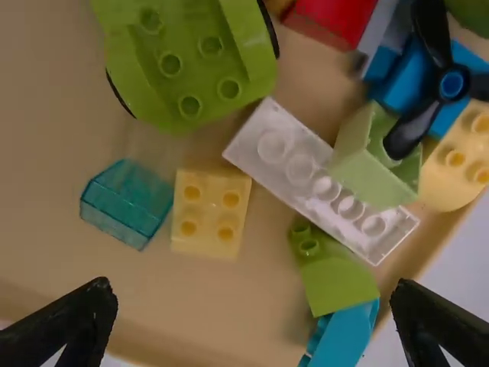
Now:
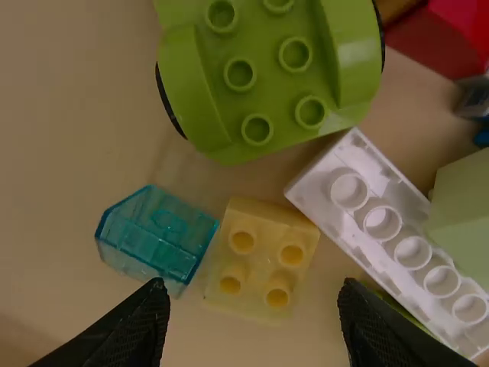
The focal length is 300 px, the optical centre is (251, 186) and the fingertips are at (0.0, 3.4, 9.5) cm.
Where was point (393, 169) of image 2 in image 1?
[302, 127]
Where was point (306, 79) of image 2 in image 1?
[221, 65]
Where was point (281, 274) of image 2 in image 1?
[226, 216]
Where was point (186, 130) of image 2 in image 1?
[135, 112]
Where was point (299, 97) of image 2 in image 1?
[218, 79]
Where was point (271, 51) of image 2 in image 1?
[192, 46]
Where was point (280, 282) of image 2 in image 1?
[225, 221]
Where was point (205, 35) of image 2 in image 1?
[139, 37]
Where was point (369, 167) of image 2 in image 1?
[285, 127]
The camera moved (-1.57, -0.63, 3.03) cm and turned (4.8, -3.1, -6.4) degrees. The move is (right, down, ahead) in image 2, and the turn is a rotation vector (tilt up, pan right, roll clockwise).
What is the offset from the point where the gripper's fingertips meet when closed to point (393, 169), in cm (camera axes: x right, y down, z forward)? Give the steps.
In image 1: (302, 127)
Lens distortion: small
Without the rotation = (302, 127) rotated by (-4.8, 3.1, 6.4) degrees = (323, 159)
Shift in x = 323 − 393 = -70 px
Pixels from centre = 323 − 251 = 72 px
Depth = (focal length × move right − pixels from centre × move ahead) / shift = (300 × (-1.57) − 72 × 3.03) / (-70) = (-471 − 218.16) / (-70) = -689.16 / (-70) = 9.8 cm
Right of the camera = (x − centre x) × depth / focal length = (393 − 251) × 9.8 / 300 = 4.6 cm
Down from the camera = (y − centre y) × depth / focal length = (169 − 186) × 9.8 / 300 = -0.6 cm
From the fingertips = (right, down, depth) − fingertips = (4.6, -0.6, 9.8) − (0.0, 3.4, 9.5) = (4.6, -4.0, 0.3) cm
Would closing now pinch that exact spot? no
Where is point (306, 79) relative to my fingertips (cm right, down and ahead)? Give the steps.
In image 1: (221, 65)
Lens distortion: small
Without the rotation = (221, 65) rotated by (-4.8, 3.1, 6.4) degrees = (250, 92)
Shift in x = 250 − 306 = -56 px
Pixels from centre = 250 − 251 = -1 px
Depth = (focal length × move right − pixels from centre × move ahead) / shift = (300 × (-1.57) − (-1) × 3.03) / (-56) = (-471 − (-3.03)) / (-56) = -467.97 / (-56) = 8.4 cm
Right of the camera = (x − centre x) × depth / focal length = (306 − 251) × 8.4 / 300 = 1.5 cm
Down from the camera = (y − centre y) × depth / focal length = (79 − 186) × 8.4 / 300 = -3.0 cm
From the fingertips = (right, down, depth) − fingertips = (1.5, -3.0, 8.4) − (0.0, 3.4, 9.5) = (1.5, -6.4, -1.1) cm
Would closing now pinch that exact spot? no
